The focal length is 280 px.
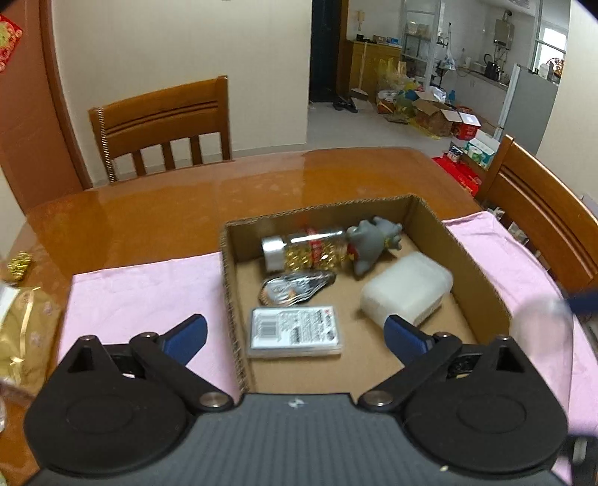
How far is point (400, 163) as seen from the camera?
0.55 m

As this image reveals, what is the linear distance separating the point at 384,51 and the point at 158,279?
3.81 metres

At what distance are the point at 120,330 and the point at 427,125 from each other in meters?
3.27

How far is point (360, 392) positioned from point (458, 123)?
130.28 inches

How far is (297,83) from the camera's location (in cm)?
171.8

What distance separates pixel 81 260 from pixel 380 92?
3.74 metres

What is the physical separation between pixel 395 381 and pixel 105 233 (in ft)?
1.52

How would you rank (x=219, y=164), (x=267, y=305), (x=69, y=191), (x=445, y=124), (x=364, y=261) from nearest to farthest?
(x=267, y=305)
(x=364, y=261)
(x=219, y=164)
(x=69, y=191)
(x=445, y=124)

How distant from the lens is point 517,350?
0.237ft

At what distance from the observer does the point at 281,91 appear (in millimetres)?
1732

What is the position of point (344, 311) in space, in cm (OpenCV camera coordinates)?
(5.1, 6.2, 28.6)

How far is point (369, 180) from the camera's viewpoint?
48.9 cm

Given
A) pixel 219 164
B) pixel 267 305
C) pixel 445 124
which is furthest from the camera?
pixel 445 124

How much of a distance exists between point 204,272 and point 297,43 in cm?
183.2

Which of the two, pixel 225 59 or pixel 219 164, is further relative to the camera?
pixel 225 59

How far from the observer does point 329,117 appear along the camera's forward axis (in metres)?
2.77

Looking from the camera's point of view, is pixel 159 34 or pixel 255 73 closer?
pixel 159 34

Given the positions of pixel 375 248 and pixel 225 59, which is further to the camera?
pixel 225 59

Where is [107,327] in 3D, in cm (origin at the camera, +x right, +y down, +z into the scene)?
(-22.3, 9.0, 26.5)

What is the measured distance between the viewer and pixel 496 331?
0.728 feet

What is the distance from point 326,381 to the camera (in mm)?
232

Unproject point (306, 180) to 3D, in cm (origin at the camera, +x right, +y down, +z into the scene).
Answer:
(1.8, -12.7, 48.1)

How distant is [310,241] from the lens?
0.30 m
